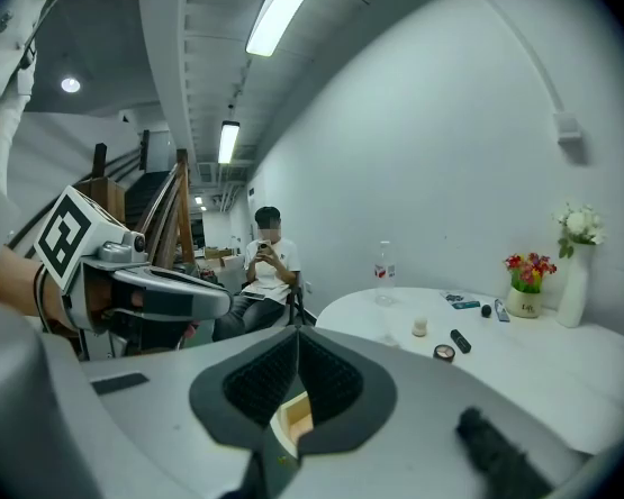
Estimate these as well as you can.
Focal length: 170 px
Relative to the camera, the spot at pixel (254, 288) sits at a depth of 1.19 meters.
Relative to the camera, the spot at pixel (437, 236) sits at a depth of 0.66 meters.
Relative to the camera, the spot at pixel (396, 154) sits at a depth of 0.75 meters.
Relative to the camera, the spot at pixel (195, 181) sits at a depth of 3.46 meters.
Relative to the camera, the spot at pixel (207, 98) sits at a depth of 1.33 meters.
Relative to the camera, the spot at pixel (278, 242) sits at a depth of 1.36 meters.
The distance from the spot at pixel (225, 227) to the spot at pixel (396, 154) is 4.49 meters.
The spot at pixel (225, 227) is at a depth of 4.26 meters.
